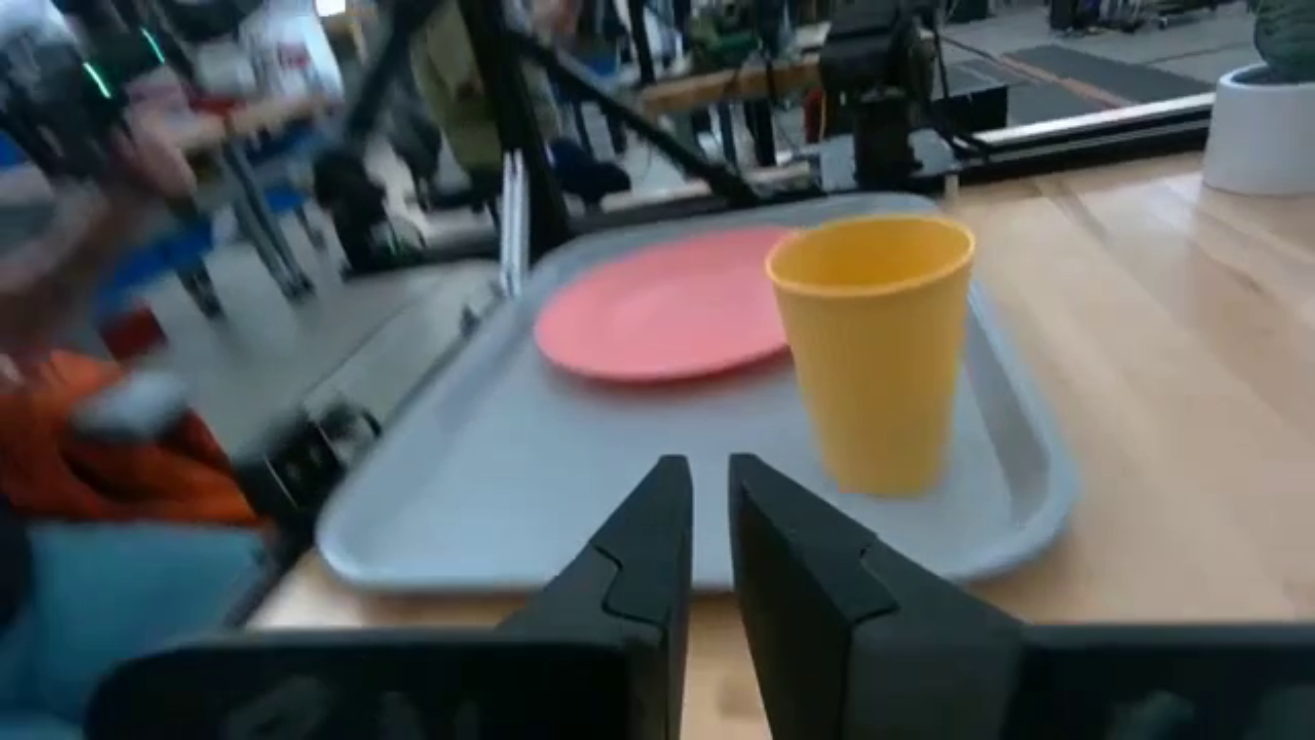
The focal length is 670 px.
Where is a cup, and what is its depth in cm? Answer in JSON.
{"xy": [874, 327], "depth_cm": 24.7}
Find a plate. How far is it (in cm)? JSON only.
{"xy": [668, 317], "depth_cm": 51.2}
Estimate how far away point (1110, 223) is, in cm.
49.3
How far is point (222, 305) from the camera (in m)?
3.753
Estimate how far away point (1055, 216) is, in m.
0.522
